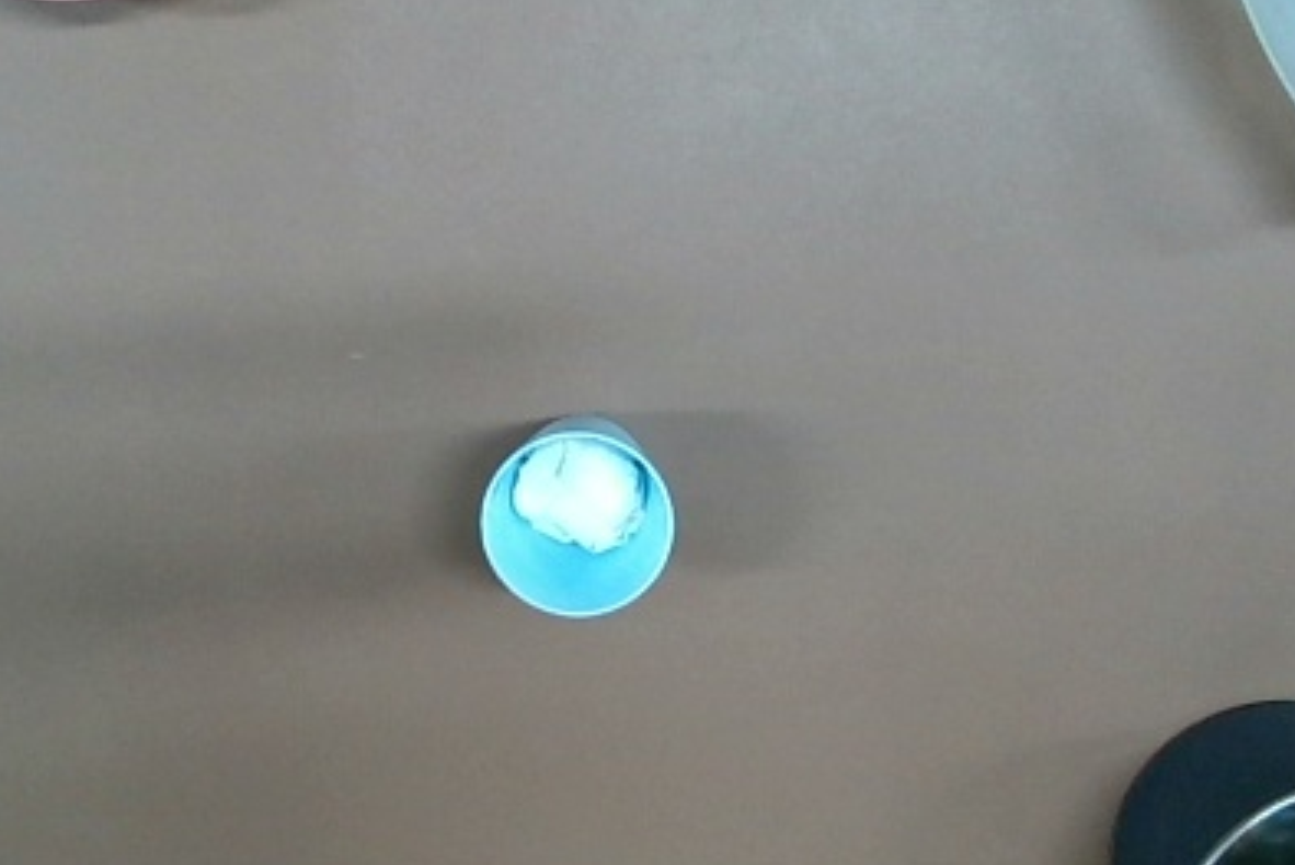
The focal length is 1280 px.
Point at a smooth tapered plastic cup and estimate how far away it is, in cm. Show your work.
Location: (563, 577)
Edge pixels: (511, 454), (646, 589)
Size in the image = sqrt((646 - 511)^2 + (589 - 454)^2) = 191 px
True size ≈ 8.5 cm
Depth = focal length * true size / size in the image = 1280 * 8.5 / 191 = 57.0 cm
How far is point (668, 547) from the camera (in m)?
0.538
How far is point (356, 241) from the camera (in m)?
0.559
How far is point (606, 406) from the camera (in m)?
0.579
